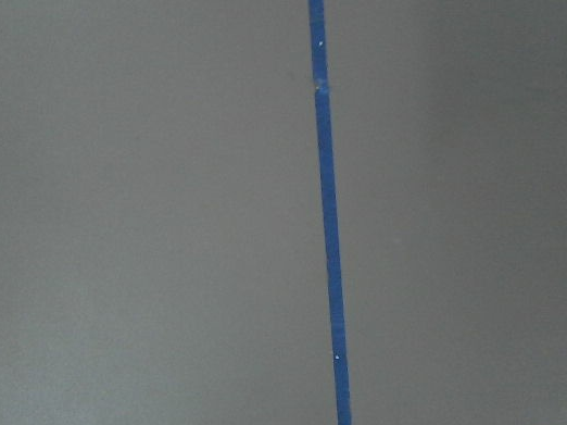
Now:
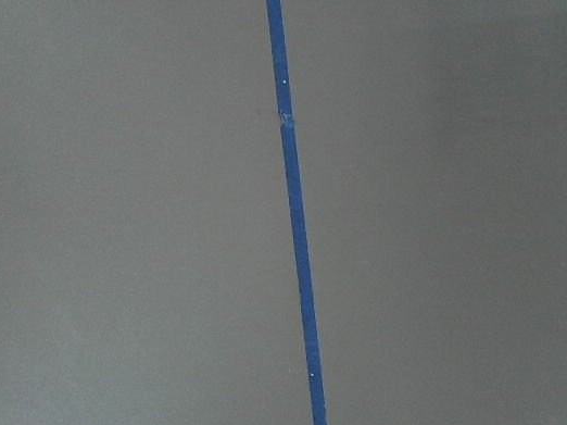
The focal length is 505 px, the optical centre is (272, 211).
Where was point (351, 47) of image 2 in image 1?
[394, 8]
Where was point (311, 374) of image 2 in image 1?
[336, 356]
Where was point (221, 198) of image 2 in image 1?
[247, 168]
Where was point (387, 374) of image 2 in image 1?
[416, 359]
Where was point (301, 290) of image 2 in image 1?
[329, 269]
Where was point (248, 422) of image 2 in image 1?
[268, 403]
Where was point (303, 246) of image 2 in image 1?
[333, 222]
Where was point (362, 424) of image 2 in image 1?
[387, 410]
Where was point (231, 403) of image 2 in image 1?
[251, 383]
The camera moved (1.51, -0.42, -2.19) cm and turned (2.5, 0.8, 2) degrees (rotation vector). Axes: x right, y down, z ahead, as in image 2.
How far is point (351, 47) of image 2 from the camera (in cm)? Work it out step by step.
Match in image 1: (394, 8)
Lens distortion: small
With the camera's turn undone = (394, 8) rotated by (-2.5, -0.8, -2) degrees = (378, 30)
Disparity in x = 378 - 351 = 27 px
Pixels from centre = 378 - 272 = 106 px
Depth = (focal length * move right - pixels from centre * move ahead) / disparity = (505 * 1.51 - 106 * (-2.19)) / 27 = (762.55 - (-232.14)) / 27 = 994.69 / 27 = 36.8 cm
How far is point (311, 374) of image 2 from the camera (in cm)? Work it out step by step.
Match in image 1: (336, 356)
Lens distortion: small
With the camera's turn undone = (336, 356) rotated by (-2.5, -0.8, -2) degrees = (335, 378)
Disparity in x = 335 - 311 = 24 px
Pixels from centre = 335 - 272 = 63 px
Depth = (focal length * move right - pixels from centre * move ahead) / disparity = (505 * 1.51 - 63 * (-2.19)) / 24 = (762.55 - (-137.97)) / 24 = 900.52 / 24 = 37.5 cm
